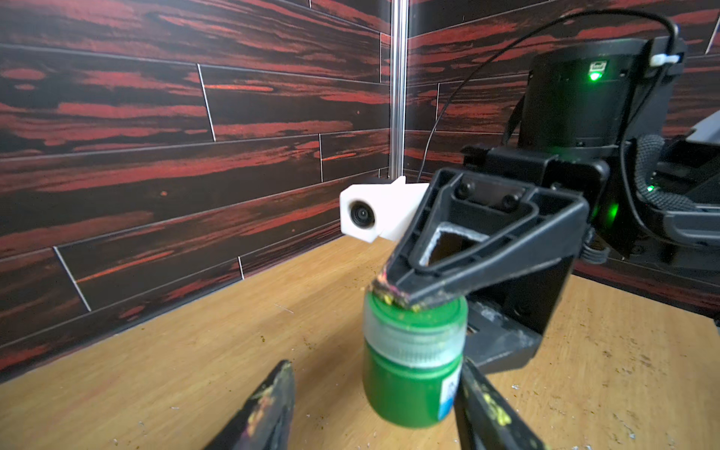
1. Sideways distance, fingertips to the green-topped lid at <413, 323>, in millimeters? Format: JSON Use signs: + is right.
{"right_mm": 13}
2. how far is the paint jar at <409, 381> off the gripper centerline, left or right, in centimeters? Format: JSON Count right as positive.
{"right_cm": 1.2}
